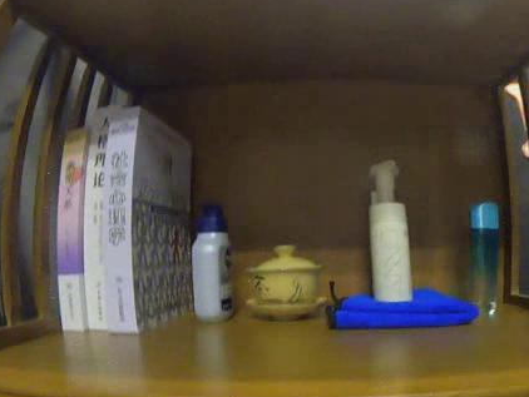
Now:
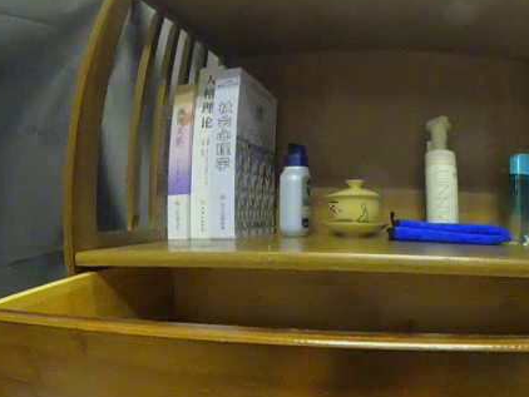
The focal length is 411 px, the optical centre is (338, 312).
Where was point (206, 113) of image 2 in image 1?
[98, 167]
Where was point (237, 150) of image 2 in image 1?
[135, 217]
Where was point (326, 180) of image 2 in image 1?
[250, 244]
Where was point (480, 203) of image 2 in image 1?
[434, 263]
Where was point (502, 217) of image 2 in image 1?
[460, 278]
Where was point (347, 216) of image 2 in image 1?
[277, 295]
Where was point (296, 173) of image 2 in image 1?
[212, 242]
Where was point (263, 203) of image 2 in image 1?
[176, 278]
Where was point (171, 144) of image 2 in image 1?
[58, 208]
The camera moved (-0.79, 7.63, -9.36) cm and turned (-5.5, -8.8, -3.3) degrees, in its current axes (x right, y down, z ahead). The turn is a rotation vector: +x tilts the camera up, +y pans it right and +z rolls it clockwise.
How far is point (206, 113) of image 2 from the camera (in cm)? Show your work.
Match in image 1: (98, 167)
Lens distortion: too large to triangulate
Depth ≈ 43.8 cm
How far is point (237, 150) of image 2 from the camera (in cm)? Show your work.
Match in image 1: (135, 217)
Lens distortion: too large to triangulate
Depth ≈ 44.5 cm
